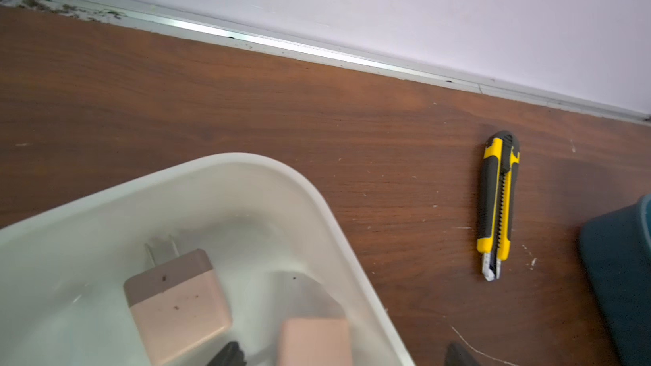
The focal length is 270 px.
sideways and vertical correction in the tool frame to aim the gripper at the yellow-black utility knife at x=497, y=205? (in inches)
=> right: 6.2 in, down: 1.6 in
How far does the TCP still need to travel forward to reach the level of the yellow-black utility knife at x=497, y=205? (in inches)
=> about 6.8 in
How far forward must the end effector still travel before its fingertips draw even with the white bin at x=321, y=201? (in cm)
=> about 6.6 cm
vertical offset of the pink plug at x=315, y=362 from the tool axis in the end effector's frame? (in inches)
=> down: 2.3 in
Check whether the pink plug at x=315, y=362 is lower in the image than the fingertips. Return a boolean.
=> true
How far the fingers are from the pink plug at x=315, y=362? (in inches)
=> about 2.7 in
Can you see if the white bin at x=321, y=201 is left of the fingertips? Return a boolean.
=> true
